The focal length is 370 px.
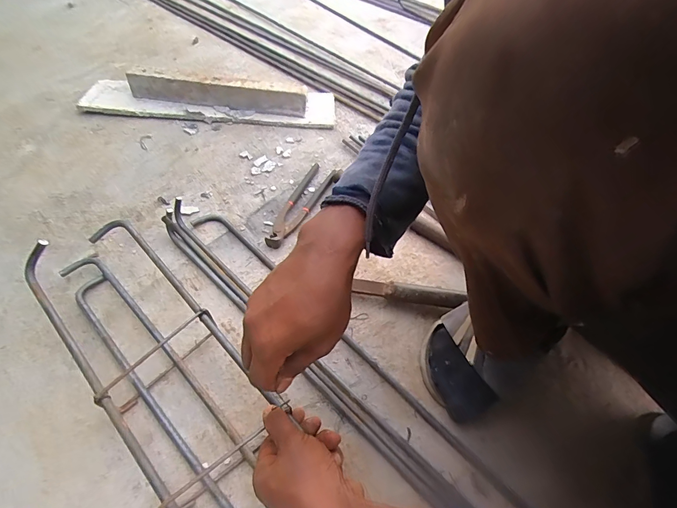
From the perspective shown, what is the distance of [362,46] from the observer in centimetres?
112.9

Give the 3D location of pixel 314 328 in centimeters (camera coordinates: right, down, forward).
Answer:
(-2.0, 6.2, 30.6)

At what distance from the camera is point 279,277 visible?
32.5cm

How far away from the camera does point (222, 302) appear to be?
1.777ft

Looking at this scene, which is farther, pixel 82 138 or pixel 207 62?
pixel 207 62

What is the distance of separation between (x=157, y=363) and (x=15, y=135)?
2.031ft

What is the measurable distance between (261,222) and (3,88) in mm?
711

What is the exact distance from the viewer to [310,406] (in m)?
0.46

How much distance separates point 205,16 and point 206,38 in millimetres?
237

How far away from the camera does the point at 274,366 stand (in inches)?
12.53

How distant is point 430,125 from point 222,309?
1.451 ft

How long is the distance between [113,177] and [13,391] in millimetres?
396

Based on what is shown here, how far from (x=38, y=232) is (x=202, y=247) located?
262mm

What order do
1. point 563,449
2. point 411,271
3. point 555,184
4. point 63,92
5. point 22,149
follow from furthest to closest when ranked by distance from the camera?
point 63,92
point 22,149
point 411,271
point 563,449
point 555,184

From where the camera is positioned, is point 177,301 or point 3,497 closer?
point 3,497

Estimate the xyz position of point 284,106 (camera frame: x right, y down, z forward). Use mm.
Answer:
(-120, -331, 834)

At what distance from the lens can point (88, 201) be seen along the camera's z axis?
2.118ft

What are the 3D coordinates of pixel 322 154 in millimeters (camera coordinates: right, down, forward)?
(-34, -213, 792)

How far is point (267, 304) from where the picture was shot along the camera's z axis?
1.026 ft

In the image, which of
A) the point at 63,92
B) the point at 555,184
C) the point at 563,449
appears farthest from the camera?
the point at 63,92

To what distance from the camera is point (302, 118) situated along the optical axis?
844 millimetres

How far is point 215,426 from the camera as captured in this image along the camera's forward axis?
0.44 meters

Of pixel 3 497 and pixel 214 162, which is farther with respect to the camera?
pixel 214 162
